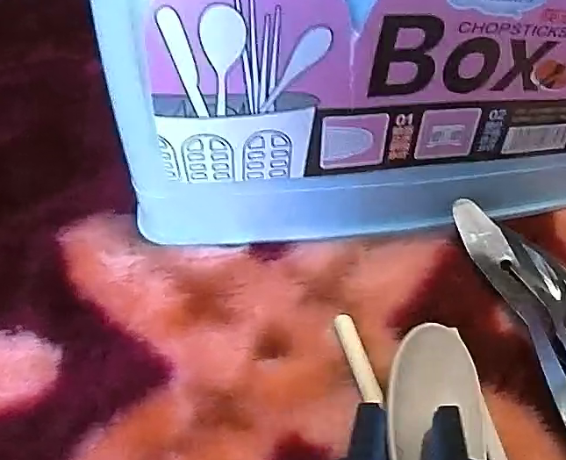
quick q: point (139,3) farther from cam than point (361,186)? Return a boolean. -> False
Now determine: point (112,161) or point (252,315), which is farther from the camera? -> Point (112,161).
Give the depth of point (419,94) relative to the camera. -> 5.5 in.
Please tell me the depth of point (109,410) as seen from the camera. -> 5.2 in.
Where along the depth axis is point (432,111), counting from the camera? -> 5.7 in.
